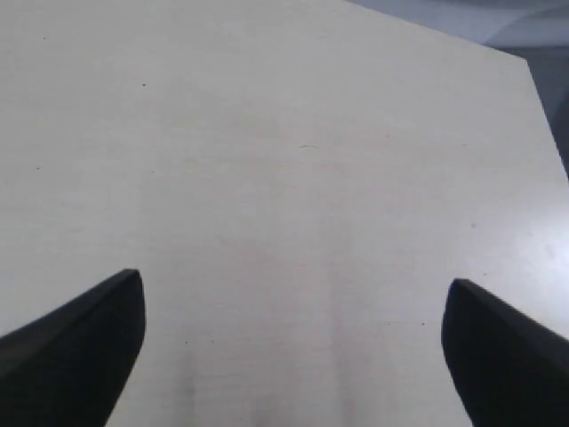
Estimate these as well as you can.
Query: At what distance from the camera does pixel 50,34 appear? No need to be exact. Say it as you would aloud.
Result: Thirty centimetres.
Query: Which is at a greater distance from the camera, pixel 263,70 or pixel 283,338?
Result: Pixel 263,70.
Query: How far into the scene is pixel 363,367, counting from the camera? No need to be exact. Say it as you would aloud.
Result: Thirty centimetres.
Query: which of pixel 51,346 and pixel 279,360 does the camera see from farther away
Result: Pixel 279,360.
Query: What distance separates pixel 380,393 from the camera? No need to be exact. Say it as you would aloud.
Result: Thirty centimetres.
